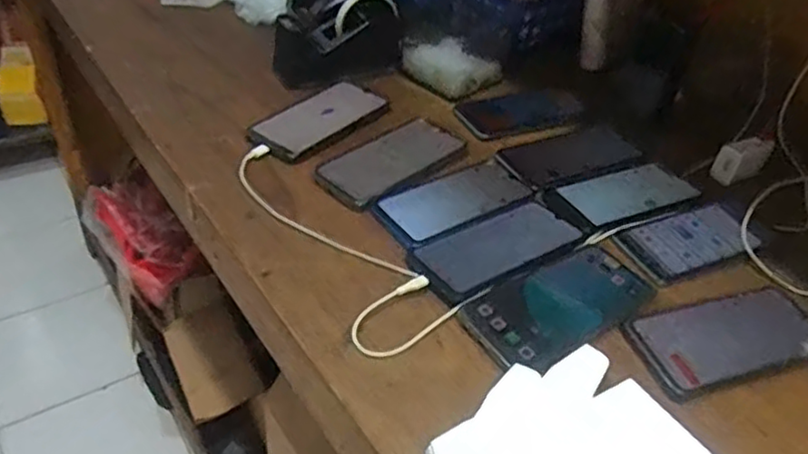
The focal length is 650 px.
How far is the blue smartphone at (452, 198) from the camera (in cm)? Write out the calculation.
Opposite edges: (386, 227), (516, 179)
Physical size across the line of sight ≈ 14.2 cm
Size in the image = √((516 − 386)² + (227 − 179)²) = 139 px
Distance = focal length × physical size ÷ size in the image = 650 × 14.2 ÷ 139 = 66.4 cm
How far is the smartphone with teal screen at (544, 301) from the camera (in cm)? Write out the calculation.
Opposite edges: (486, 350), (622, 264)
Physical size across the line of sight ≈ 13.8 cm
Size in the image = √((622 − 486)² + (350 − 264)²) = 161 px
Distance = focal length × physical size ÷ size in the image = 650 × 13.8 ÷ 161 = 55.7 cm
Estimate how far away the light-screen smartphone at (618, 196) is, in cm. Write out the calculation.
Opposite edges: (558, 214), (684, 180)
Physical size across the line of sight ≈ 13.9 cm
Size in the image = √((684 − 558)² + (214 − 180)²) = 131 px
Distance = focal length × physical size ÷ size in the image = 650 × 13.9 ÷ 131 = 69.0 cm
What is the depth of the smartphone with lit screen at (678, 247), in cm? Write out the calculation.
Opposite edges: (631, 257), (739, 221)
Physical size across the line of sight ≈ 11.2 cm
Size in the image = √((739 − 631)² + (257 − 221)²) = 114 px
Distance = focal length × physical size ÷ size in the image = 650 × 11.2 ÷ 114 = 63.9 cm
